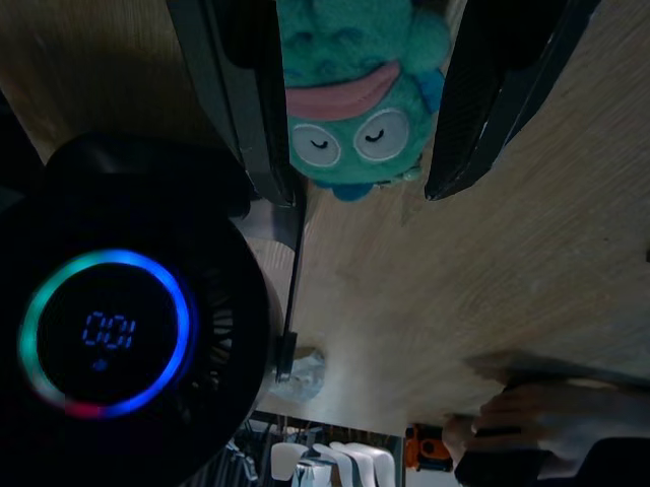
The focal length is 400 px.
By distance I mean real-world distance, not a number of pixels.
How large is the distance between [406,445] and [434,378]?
26.8cm

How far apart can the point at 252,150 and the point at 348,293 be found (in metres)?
0.29

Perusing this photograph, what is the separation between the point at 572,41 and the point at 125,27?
18.6 cm

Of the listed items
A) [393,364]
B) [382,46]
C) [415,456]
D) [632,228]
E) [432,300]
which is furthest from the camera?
[415,456]

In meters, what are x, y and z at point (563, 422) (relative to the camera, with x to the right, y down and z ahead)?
(0.221, 0.159, 0.382)

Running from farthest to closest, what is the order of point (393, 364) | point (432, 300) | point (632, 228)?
point (393, 364) → point (432, 300) → point (632, 228)

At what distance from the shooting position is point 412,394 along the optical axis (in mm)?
584

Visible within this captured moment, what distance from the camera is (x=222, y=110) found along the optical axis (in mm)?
72

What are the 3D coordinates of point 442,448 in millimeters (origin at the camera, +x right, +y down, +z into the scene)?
(196, 332, 693)

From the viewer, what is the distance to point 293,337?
8.17 inches

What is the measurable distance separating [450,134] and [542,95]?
0.03m

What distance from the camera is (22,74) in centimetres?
21.0

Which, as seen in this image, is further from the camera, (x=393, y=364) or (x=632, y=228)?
(x=393, y=364)

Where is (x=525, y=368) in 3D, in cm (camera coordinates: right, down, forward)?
(22.0, 12.8, 45.2)

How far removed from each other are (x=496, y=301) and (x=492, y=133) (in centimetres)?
29.1

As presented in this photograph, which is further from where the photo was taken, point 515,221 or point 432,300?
point 432,300

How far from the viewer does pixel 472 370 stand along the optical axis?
18.72 inches

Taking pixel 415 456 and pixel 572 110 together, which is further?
pixel 415 456

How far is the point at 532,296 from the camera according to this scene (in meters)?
0.33

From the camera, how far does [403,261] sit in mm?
305

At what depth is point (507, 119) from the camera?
0.07 meters

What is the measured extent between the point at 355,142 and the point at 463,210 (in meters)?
0.11

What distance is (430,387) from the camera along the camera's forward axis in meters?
0.55
